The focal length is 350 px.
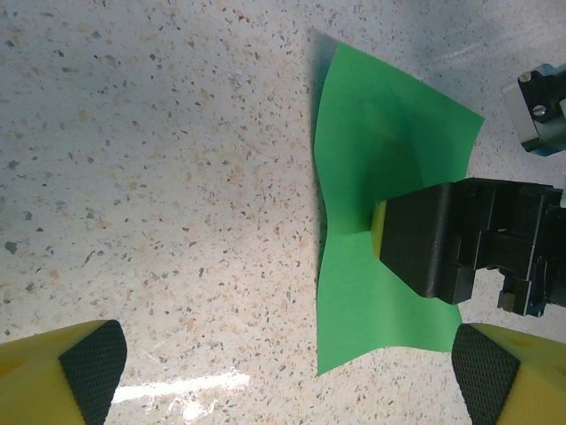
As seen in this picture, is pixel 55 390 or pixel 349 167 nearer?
pixel 55 390

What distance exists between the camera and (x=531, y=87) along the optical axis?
17.7 cm

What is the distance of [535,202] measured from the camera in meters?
0.149

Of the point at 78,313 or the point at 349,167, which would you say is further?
the point at 349,167

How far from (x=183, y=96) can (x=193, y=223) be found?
5.8 cm

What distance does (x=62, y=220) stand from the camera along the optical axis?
0.129 m

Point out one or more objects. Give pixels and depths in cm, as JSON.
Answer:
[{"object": "buckled sheet", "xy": [380, 169], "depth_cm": 23.8}]

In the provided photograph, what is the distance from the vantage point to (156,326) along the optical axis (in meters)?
0.151

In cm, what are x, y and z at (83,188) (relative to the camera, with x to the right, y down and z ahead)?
(-7.8, -0.9, 13.3)

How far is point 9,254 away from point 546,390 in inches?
6.13

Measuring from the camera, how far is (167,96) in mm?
151

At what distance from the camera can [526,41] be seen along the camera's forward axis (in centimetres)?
38.8

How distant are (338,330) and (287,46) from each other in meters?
0.173

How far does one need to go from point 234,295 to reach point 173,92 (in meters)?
0.101

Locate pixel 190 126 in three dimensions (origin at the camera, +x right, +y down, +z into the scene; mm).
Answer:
(-42, -39, 158)

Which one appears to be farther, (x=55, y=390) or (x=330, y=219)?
(x=330, y=219)

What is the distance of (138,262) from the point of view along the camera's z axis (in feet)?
0.478

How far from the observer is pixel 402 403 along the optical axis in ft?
0.872
